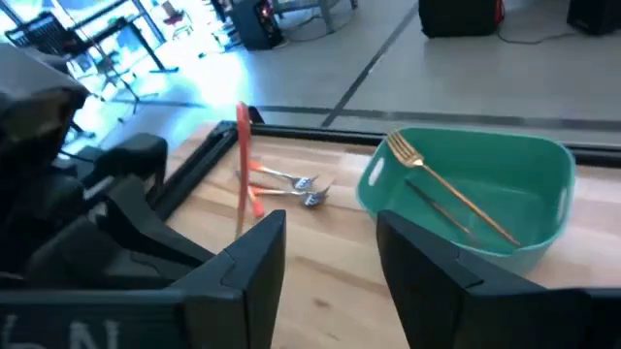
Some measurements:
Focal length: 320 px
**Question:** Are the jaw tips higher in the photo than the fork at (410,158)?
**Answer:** No.

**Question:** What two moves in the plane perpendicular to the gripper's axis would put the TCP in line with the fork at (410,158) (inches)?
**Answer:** 5 in to the right, 3 in down.

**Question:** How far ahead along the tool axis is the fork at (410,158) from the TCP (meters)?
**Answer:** 0.31 m.

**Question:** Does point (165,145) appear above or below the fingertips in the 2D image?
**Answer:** Above.

